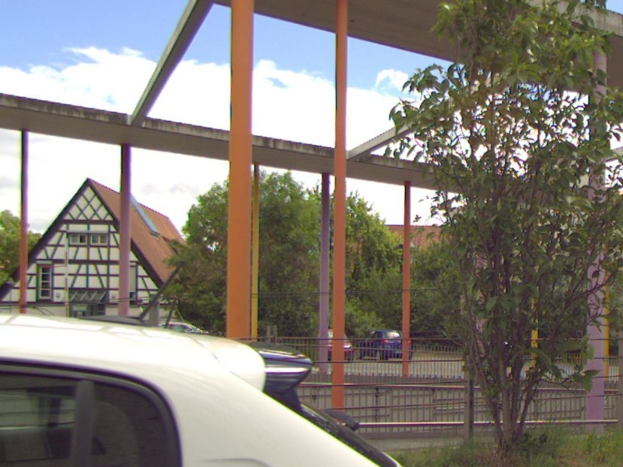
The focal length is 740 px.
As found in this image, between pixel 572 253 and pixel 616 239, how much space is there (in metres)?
0.47

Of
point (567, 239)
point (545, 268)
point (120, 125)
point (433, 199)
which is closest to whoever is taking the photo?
point (545, 268)

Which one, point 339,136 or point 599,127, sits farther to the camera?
point 339,136

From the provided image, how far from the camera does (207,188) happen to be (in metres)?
30.5

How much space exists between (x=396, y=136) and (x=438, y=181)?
57 cm

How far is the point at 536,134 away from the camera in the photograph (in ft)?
20.3

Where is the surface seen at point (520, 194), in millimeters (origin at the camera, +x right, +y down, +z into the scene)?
(1756, -330, 6095)

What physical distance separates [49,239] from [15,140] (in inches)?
1573

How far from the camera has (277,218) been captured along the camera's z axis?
30.1 metres

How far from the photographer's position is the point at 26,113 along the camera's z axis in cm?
2019

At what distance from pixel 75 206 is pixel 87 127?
40.1m

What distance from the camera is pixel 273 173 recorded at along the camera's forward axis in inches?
1181

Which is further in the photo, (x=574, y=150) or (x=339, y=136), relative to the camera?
(x=339, y=136)

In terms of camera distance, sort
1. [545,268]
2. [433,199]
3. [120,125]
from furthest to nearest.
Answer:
1. [120,125]
2. [433,199]
3. [545,268]

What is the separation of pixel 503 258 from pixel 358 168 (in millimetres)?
18272

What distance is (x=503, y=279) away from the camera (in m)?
6.13

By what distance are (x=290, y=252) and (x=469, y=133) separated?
22.5m

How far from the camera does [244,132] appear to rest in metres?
9.72

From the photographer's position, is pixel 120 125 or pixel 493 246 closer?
pixel 493 246

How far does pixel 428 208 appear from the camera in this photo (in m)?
6.75

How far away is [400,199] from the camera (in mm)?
24230

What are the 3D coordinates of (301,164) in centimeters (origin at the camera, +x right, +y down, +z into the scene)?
(-21, -205, 2400)

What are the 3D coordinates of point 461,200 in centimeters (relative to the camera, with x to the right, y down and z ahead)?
(127, -28, 619)
